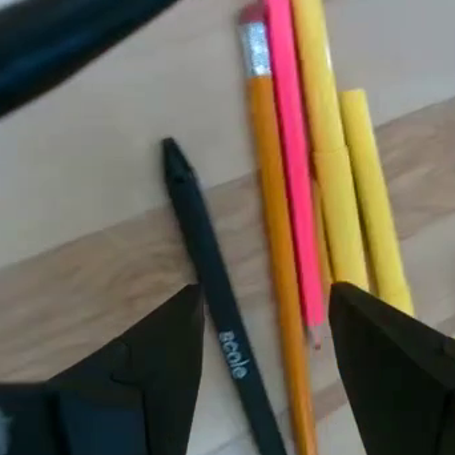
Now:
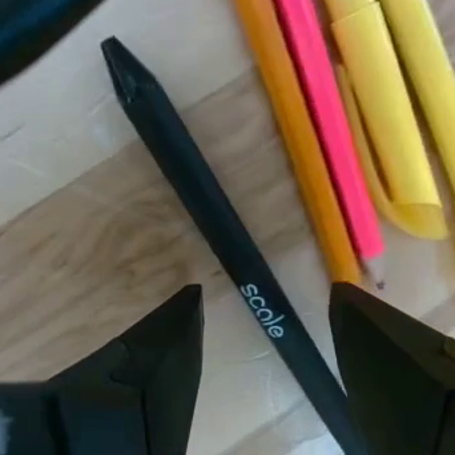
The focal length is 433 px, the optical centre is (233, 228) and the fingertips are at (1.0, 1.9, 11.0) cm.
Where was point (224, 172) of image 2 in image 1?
[219, 241]
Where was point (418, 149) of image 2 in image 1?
[358, 248]
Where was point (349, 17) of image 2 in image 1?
[327, 154]
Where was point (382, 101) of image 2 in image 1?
[339, 209]
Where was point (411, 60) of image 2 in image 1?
[362, 187]
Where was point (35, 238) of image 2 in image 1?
[60, 269]
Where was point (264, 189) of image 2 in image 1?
[245, 259]
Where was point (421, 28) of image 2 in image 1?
[371, 166]
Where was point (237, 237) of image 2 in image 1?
[223, 288]
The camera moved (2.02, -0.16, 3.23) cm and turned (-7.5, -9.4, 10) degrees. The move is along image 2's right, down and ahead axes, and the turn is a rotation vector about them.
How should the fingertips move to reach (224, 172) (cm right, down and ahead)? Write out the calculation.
Match in image 1: (219, 241)
Lens distortion: small
Corrected for the turn = (219, 241) rotated by (7.5, 9.4, -10) degrees = (288, 180)
Disparity in x = 288 - 224 = 64 px
Pixels from centre = 288 - 233 = 55 px
Depth = (focal length × move right - pixels from centre × move ahead) / disparity = (433 × 2.02 - 55 × 3.23) / 64 = (874.66 - 177.65) / 64 = 697.01 / 64 = 10.9 cm
Right of the camera = (x - centre x) × depth / focal length = (224 - 233) × 10.9 / 433 = -0.2 cm
Down from the camera = (y - centre y) × depth / focal length = (172 - 228) × 10.9 / 433 = -1.4 cm
Offset = (right, down, depth) - fingertips = (-0.2, -1.4, 10.9) - (1.0, 1.9, 11.0) = (-1.2, -3.3, -0.1) cm
Between the fingers? no
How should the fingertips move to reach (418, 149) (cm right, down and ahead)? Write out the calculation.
Match in image 1: (358, 248)
Lens distortion: small
Corrected for the turn = (358, 248) rotated by (7.5, 9.4, -10) degrees = (437, 161)
Disparity in x = 437 - 418 = 19 px
Pixels from centre = 437 - 233 = 204 px
Depth = (focal length × move right - pixels from centre × move ahead) / disparity = (433 × 2.02 - 204 × 3.23) / 19 = (874.66 - 658.92) / 19 = 215.74 / 19 = 11.4 cm
Right of the camera = (x - centre x) × depth / focal length = (418 - 233) × 11.4 / 433 = 4.9 cm
Down from the camera = (y - centre y) × depth / focal length = (149 - 228) × 11.4 / 433 = -2.1 cm
Offset = (right, down, depth) - fingertips = (4.9, -2.1, 11.4) - (1.0, 1.9, 11.0) = (3.9, -4.0, 0.4) cm
Between the fingers? no
